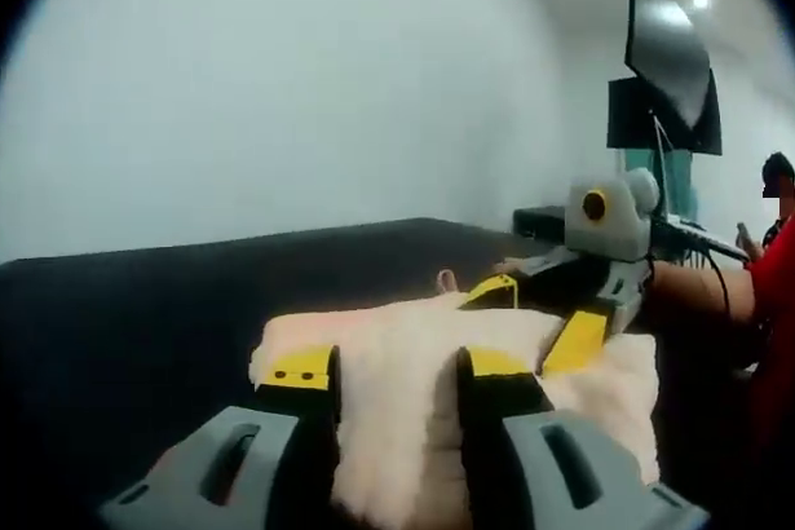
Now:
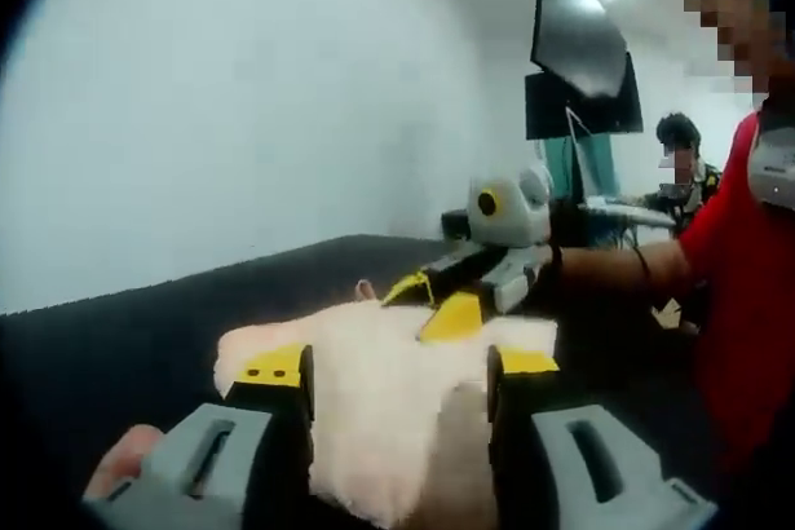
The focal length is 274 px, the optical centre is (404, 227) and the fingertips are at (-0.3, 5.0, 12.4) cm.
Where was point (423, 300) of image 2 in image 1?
[505, 304]
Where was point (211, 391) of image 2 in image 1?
[245, 379]
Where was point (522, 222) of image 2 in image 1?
[633, 235]
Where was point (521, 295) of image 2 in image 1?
[634, 314]
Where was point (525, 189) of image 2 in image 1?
[635, 198]
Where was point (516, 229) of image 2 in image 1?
[625, 241]
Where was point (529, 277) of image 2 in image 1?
[641, 296]
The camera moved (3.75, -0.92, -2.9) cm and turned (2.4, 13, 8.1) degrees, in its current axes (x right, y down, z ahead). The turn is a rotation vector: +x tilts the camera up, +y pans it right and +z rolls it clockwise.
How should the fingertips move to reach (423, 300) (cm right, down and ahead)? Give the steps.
In image 1: (505, 304)
Lens distortion: too large to triangulate
Depth by eye ~ 24.6 cm
Right of the camera ~ 1.7 cm
Down from the camera ~ 6.8 cm
Offset = (right, down, depth) - fingertips = (1.7, 6.8, 24.6) - (-0.3, 5.0, 12.4) = (2.0, 1.8, 12.2) cm
Is that point where the fingertips would close? no
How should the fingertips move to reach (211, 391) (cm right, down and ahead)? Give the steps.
In image 1: (245, 379)
Lens distortion: too large to triangulate
Depth by eye ~ 13.1 cm
Right of the camera ~ -13.7 cm
Down from the camera ~ 11.6 cm
Offset = (right, down, depth) - fingertips = (-13.7, 11.6, 13.1) - (-0.3, 5.0, 12.4) = (-13.4, 6.6, 0.7) cm
Is that point where the fingertips would close? no
